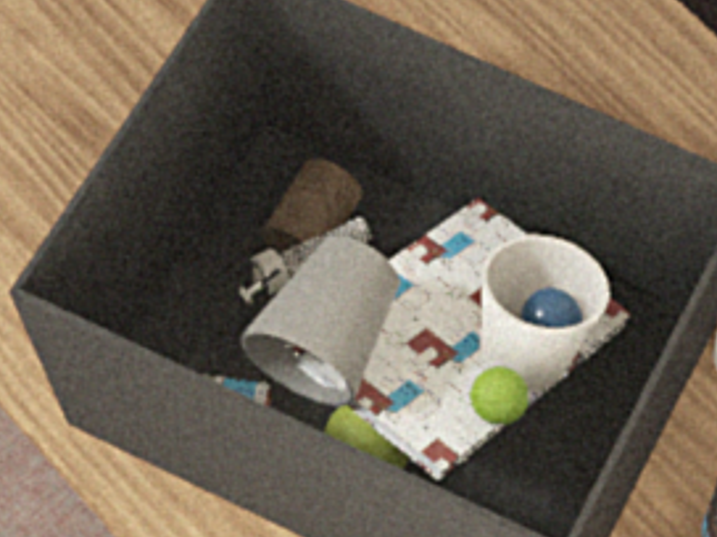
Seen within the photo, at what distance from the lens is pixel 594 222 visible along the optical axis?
146.9cm

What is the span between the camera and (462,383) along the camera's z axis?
134.5cm

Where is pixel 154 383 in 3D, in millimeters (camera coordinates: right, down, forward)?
(-133, 76, 1311)

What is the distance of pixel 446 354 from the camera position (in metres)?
1.36

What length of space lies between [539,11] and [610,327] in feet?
1.17

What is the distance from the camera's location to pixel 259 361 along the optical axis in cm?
133.3

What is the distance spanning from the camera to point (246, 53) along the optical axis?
1500 millimetres

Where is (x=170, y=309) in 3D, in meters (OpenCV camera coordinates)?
(-0.143, 0.032, 1.533)

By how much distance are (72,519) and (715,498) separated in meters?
1.12

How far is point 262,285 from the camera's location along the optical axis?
146.1 cm

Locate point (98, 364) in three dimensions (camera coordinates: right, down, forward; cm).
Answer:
(-17.2, 6.5, 133.5)

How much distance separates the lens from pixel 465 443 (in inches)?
51.55

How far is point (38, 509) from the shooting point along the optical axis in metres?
2.32

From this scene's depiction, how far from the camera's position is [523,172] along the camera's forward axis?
1.46 meters
